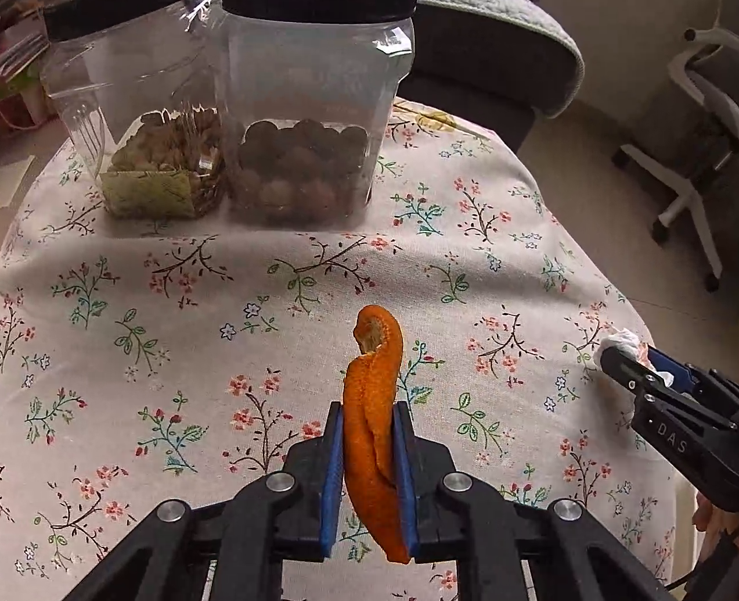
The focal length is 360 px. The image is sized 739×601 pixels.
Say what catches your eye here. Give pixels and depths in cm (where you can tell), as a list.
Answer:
- tissue (623,340): 19.3 cm
- office chair (730,149)
- flower-print tablecloth (144,319): 17.6 cm
- grey sofa (491,47): 34.7 cm

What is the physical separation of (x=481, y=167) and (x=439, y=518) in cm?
27.4

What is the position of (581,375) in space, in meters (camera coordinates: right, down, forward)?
(0.149, 0.050, 0.216)

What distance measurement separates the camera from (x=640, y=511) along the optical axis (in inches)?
6.87

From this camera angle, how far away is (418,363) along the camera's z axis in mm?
198

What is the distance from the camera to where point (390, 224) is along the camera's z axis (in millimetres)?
237

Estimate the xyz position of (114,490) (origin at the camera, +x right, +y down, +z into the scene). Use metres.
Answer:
(-0.132, 0.095, 0.130)

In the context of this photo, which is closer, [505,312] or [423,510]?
[423,510]

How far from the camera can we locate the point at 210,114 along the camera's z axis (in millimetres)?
159

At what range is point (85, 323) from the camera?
0.545ft

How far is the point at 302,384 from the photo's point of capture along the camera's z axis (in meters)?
0.180

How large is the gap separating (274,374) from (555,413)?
0.173 meters

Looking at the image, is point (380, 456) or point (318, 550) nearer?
point (318, 550)

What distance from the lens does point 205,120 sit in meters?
0.163

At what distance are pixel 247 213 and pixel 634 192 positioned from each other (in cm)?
118.4

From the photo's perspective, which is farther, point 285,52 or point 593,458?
point 593,458

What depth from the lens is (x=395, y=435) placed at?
0.326 ft
